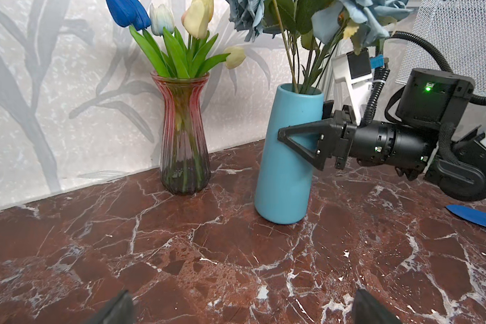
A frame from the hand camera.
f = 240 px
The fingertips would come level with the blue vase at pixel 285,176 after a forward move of 28.2cm.
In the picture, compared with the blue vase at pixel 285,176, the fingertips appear lower.
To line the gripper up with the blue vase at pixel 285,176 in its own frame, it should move 7.4cm right and 10.3cm down.
